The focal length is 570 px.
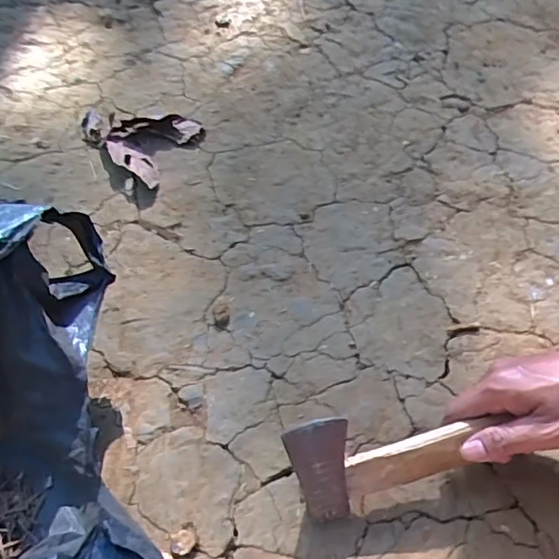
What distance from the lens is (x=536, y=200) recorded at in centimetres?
62.5

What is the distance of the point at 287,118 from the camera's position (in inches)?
28.68

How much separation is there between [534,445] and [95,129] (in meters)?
0.594

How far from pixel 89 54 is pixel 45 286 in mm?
523

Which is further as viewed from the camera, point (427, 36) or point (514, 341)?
point (427, 36)

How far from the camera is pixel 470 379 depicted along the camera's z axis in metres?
0.502

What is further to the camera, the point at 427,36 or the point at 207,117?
the point at 427,36

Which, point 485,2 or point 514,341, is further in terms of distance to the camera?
point 485,2

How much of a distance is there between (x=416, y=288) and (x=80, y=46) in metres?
0.618

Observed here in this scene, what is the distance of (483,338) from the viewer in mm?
527

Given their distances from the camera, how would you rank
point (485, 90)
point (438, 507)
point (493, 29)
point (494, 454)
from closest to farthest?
point (494, 454), point (438, 507), point (485, 90), point (493, 29)

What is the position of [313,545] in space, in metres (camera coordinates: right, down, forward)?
(0.025, 0.198, 0.422)

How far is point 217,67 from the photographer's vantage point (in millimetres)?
784

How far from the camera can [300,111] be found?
73.4 cm

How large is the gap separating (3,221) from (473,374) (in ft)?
1.346

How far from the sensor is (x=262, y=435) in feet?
1.547

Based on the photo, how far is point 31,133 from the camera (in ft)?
2.365

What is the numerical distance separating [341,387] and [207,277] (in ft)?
0.588

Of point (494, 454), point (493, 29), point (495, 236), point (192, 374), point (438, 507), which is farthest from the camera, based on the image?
point (493, 29)

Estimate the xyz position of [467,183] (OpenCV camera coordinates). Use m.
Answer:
(0.214, -0.109, 0.647)

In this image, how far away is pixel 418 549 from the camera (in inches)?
16.55

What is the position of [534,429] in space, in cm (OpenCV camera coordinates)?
(17.4, 10.2, 38.5)

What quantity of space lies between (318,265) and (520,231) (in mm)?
219
